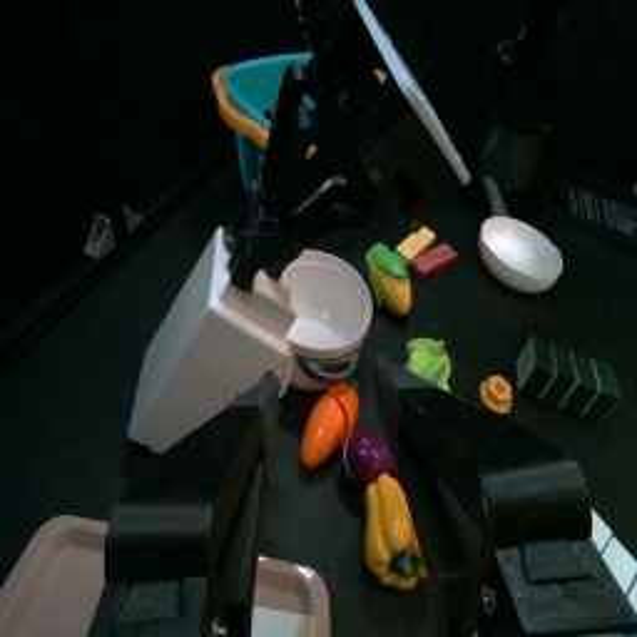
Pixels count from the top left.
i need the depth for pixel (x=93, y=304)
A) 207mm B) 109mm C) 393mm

C

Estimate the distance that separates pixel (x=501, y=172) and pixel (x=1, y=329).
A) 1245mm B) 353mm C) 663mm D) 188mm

C

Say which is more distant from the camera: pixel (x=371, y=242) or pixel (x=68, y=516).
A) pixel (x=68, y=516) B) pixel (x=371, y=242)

B

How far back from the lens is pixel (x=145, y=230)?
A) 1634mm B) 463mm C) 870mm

B

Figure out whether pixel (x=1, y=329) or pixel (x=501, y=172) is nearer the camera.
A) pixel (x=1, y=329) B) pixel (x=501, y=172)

A

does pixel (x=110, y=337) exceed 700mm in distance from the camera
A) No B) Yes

A

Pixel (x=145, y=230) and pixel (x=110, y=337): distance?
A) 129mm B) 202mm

A

